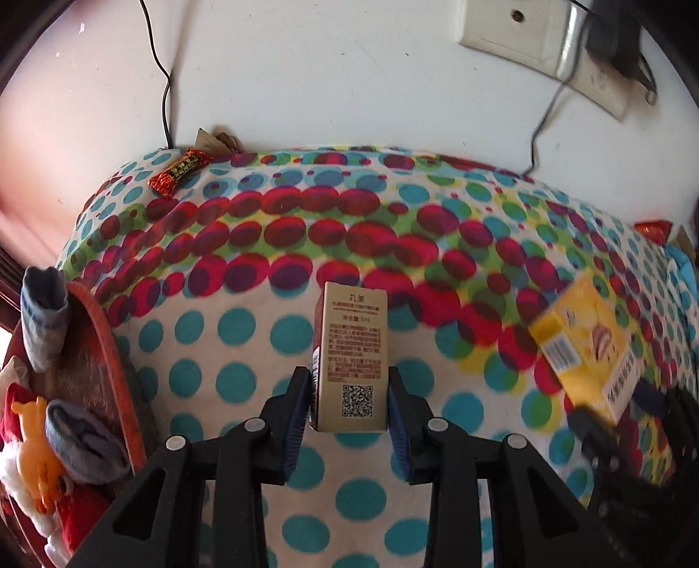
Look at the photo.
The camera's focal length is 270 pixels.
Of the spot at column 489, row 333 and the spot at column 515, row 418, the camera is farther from the spot at column 489, row 333.
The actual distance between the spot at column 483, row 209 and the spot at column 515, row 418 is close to 6.1 inches.
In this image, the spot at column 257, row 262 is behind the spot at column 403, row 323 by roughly 0.9 inches.
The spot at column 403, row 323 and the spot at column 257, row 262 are 3.9 inches apart.
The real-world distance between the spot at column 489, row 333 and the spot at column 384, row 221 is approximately 4.0 inches.
